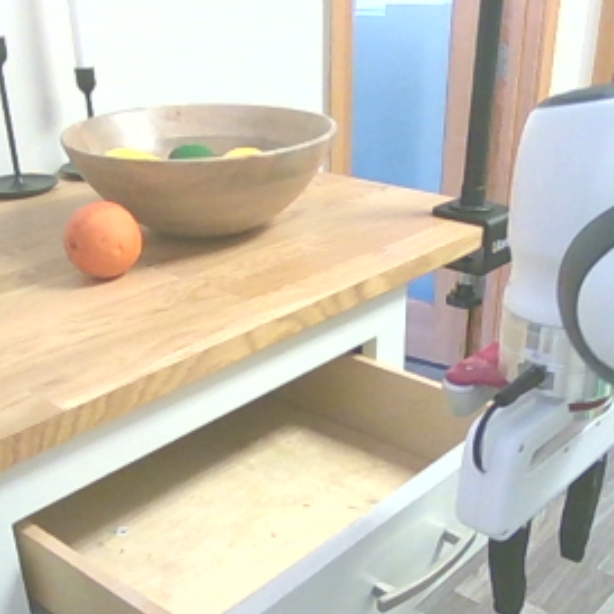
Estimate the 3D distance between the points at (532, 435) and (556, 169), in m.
0.153
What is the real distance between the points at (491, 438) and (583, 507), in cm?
17.5
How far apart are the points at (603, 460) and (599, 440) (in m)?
0.044
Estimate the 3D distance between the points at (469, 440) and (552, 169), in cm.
16.2
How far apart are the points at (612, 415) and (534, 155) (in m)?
0.206
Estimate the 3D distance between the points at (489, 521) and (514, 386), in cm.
8.2
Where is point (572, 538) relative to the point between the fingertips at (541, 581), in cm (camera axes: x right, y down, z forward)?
2.8, -2.9, 1.6
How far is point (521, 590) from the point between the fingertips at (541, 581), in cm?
6.0
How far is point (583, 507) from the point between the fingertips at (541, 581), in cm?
6.3
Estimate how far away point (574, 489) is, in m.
0.651
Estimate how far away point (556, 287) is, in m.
0.514
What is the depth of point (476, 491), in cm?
53.2
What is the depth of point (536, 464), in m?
0.542
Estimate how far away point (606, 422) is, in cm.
60.6
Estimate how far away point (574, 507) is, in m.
0.657
